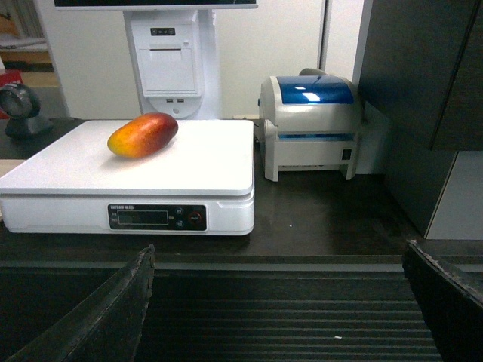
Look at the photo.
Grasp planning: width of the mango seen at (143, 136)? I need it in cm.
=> 6.0 centimeters
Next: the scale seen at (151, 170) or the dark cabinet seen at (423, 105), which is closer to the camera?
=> the dark cabinet
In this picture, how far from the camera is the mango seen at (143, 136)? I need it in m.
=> 0.446 meters
